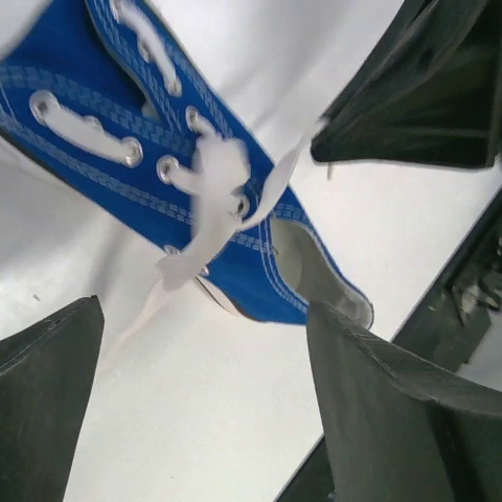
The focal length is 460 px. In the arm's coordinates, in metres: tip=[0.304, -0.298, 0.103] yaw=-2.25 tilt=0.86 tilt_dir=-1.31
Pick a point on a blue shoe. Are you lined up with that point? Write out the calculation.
Blue shoe: pixel (97, 99)
Going straight down, the gripper lands at: (105, 253)
Error right in the image ≈ -0.016 m
Error up in the image ≈ 0.068 m
Image right, in the arm's axes = (cos(yaw), sin(yaw)) = (cos(-2.25), sin(-2.25)) = (-0.628, -0.778)
Image up, in the arm's axes = (-sin(yaw), cos(yaw)) = (0.778, -0.628)
Move = error right × image right + error up × image up = -0.016 × (-0.628, -0.778) + 0.068 × (0.778, -0.628) = (0.063, -0.030) m
Target = tip + move = (0.304, -0.298) + (0.063, -0.030) = (0.367, -0.328) m
Length of the move = √(0.063² + (-0.030)²) = 0.070 m
Lined up (within 0.02 m)? 0.070 ≥ 0.02, so no
